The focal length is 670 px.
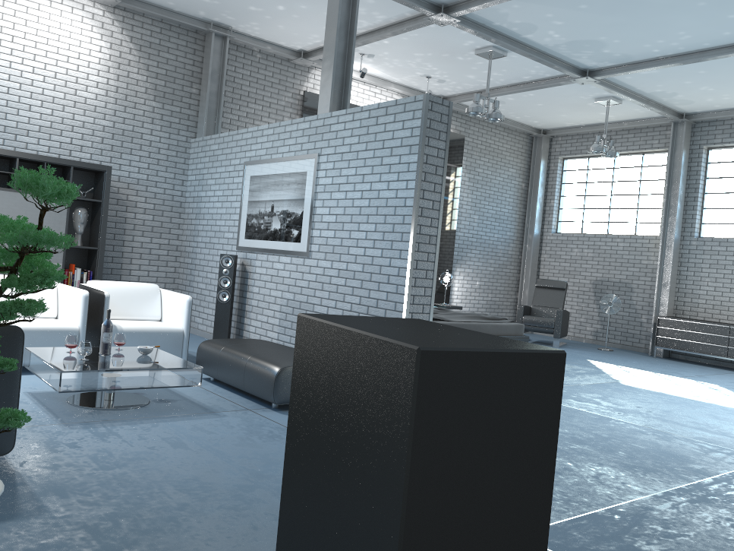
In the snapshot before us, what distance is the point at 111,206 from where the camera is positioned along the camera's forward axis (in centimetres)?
835

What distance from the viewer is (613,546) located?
2865 mm

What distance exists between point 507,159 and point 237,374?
913 cm

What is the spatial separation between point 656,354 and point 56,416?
31.7ft

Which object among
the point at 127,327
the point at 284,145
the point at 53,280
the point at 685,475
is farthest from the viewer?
the point at 284,145

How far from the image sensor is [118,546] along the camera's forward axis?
2453 mm

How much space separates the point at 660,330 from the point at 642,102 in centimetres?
358

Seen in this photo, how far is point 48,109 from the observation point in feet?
25.7

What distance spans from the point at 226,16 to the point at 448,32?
278 cm

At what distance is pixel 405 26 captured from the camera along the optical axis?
790cm

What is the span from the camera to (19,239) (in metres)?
2.33

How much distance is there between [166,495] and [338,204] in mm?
3710

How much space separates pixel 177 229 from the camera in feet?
29.2

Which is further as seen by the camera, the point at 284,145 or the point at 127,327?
the point at 284,145

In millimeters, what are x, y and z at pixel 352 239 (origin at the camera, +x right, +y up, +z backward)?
(-129, 321, -6056)

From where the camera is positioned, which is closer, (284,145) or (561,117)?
(284,145)

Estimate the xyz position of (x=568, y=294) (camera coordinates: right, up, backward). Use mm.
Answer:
(3820, -360, -12740)

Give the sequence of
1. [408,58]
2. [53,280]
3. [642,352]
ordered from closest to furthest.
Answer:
[53,280], [408,58], [642,352]

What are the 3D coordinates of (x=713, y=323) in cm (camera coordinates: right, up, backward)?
(523, -72, -1010)

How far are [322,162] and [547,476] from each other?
6.07 metres

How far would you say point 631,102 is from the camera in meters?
10.6

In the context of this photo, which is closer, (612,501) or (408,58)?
(612,501)

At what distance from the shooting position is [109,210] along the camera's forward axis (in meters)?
8.33
